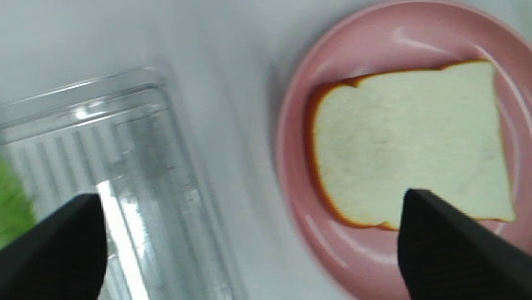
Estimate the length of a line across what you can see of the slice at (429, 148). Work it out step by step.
Actual span ≈ 12.3 cm
Edges: (311, 165), (499, 139)
Span in pixels = sqrt((499 - 311)^2 + (165 - 139)^2) = 190 px
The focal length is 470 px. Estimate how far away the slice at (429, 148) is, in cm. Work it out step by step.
Distance = focal length * actual span / span in pixels = 470 * 12.3 / 190 = 30.4 cm
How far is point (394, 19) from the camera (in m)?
0.309
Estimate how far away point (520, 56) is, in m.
0.314
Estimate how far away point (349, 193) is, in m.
0.293
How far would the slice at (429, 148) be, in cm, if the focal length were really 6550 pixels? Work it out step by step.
Distance = focal length * actual span / span in pixels = 6550 * 12.3 / 190 = 424.0 cm
